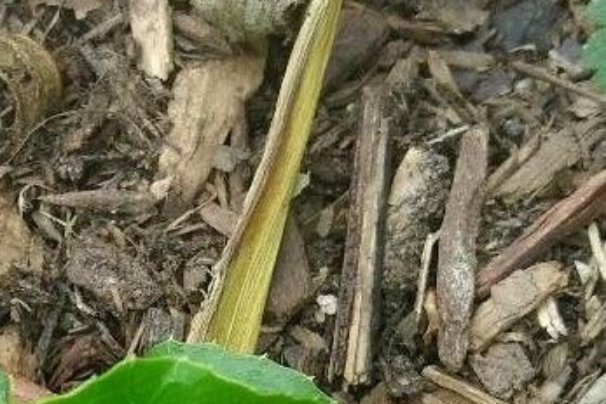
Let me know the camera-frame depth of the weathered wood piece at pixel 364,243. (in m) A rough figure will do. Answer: 0.35 m
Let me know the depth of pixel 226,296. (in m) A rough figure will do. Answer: 0.34 m
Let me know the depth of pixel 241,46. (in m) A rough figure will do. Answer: 0.36 m
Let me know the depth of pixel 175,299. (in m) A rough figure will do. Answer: 0.35 m
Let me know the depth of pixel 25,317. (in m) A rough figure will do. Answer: 0.36 m
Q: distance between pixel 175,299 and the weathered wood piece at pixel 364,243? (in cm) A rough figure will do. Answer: 4 cm
